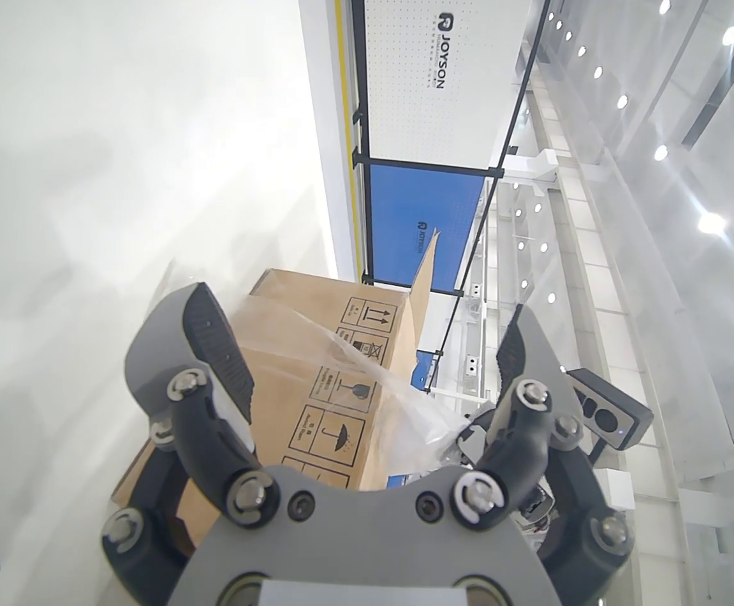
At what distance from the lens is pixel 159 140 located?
18.5 cm

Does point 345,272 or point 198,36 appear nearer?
point 198,36

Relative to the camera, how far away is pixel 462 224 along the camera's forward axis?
268.5 cm

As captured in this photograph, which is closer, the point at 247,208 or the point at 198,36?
the point at 198,36

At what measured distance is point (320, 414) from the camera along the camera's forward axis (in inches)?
9.08

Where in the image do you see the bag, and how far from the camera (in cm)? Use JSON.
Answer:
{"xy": [358, 356], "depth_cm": 25.9}

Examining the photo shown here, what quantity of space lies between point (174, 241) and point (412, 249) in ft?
9.60

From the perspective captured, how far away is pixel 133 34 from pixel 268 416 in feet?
0.84

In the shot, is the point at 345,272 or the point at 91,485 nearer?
the point at 91,485

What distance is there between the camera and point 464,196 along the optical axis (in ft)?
8.13

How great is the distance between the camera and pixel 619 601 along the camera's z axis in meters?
3.83

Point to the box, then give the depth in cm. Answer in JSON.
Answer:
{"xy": [326, 331], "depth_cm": 27.9}

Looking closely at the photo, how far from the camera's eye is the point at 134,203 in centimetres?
17.9

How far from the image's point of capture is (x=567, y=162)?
5987 mm

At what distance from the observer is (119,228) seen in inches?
6.81

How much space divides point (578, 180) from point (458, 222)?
5.08 m

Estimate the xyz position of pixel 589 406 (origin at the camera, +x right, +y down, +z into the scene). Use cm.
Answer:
(18.0, 8.4, 24.2)

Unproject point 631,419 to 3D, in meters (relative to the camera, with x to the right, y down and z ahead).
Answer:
(0.197, 0.087, 0.219)

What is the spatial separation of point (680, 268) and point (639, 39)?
4.05 metres
